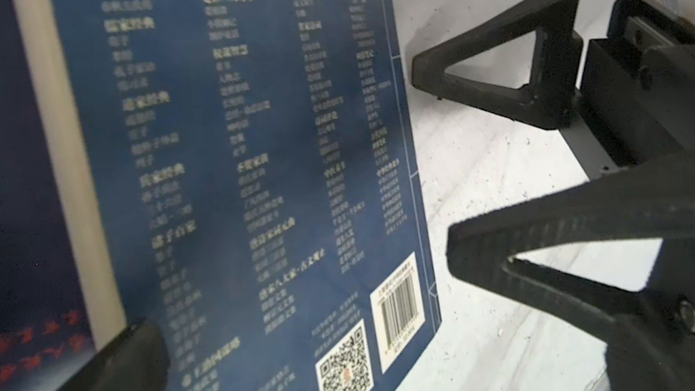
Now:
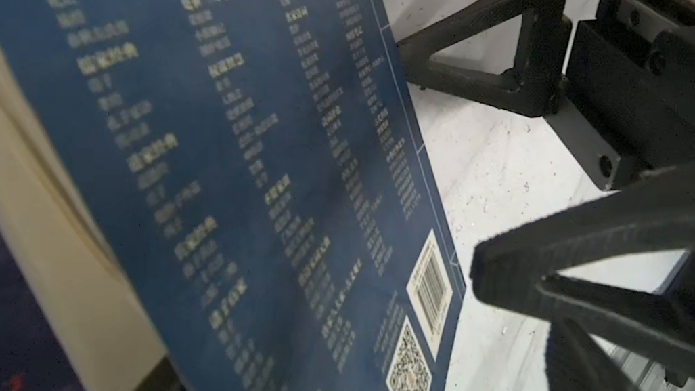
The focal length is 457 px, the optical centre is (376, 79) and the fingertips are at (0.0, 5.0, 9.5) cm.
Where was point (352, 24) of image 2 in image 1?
[365, 46]
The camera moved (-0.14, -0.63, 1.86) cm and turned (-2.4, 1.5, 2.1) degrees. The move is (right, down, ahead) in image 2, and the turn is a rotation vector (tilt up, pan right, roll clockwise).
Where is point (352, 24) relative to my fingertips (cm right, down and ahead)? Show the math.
In image 1: (365, 46)
Lens distortion: small
Without the rotation = (365, 46) rotated by (2.4, -1.5, -2.1) degrees = (351, 27)
Disparity in y = 27 - 24 = 3 px, too small to triangulate
Depth by eye: about 15.1 cm
Right of the camera = (x - centre x) * depth / focal length = (352 - 376) * 15.1 / 457 = -0.8 cm
Down from the camera = (y - centre y) * depth / focal length = (24 - 79) * 15.1 / 457 = -1.8 cm
From the fingertips = (right, down, depth) - fingertips = (-0.8, -1.8, 15.1) - (0.0, 5.0, 9.5) = (-0.8, -6.8, 5.6) cm
Between the fingers? no
